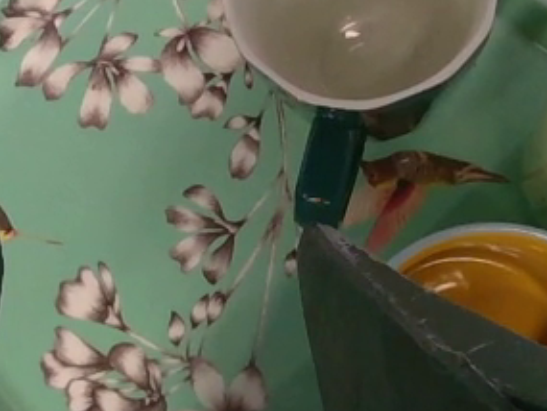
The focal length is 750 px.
<question>need distance the spot at 108,187 to pixel 135,171</question>
<answer>roughly 1.5 centimeters</answer>
<question>How far from the camera would you say pixel 400,329 is?</question>
<answer>It's about 9.6 centimeters away.</answer>
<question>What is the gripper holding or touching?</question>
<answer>The dark gripper finger is at the end of the mug's teal handle and appears to be touching it.</answer>
<question>What's the z-distance of the spot at 108,187 from the camera?</question>
<answer>About 35.7 centimeters.</answer>
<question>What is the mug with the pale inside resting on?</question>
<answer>It is on a green surface printed with flowers and birds.</answer>
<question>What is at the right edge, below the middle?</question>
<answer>a round container with an orange-yellow inside</answer>
